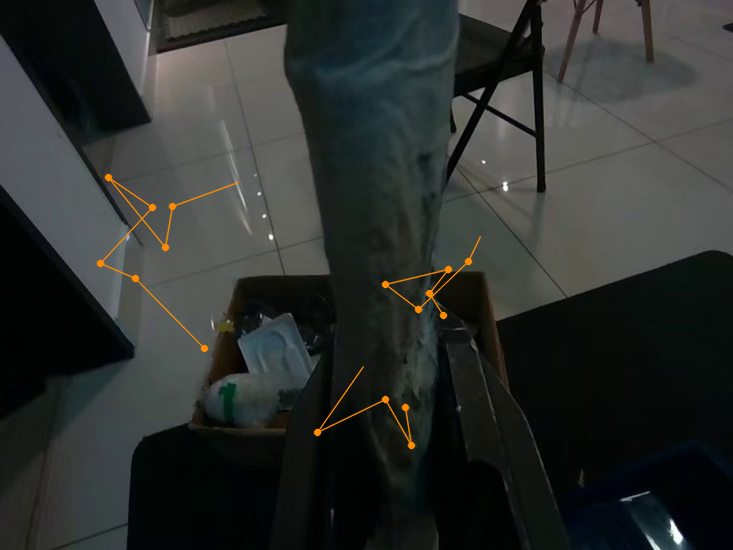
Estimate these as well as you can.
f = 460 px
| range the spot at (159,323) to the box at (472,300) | 64.0 cm. |
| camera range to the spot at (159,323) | 94.2 cm. |
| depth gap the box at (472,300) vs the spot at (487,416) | 68.2 cm. |
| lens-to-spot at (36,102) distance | 84.4 cm. |
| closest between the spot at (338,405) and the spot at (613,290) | The spot at (338,405). |
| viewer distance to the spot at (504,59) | 83.3 cm. |
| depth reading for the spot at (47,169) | 81.2 cm. |
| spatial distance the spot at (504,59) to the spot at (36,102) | 88.5 cm. |
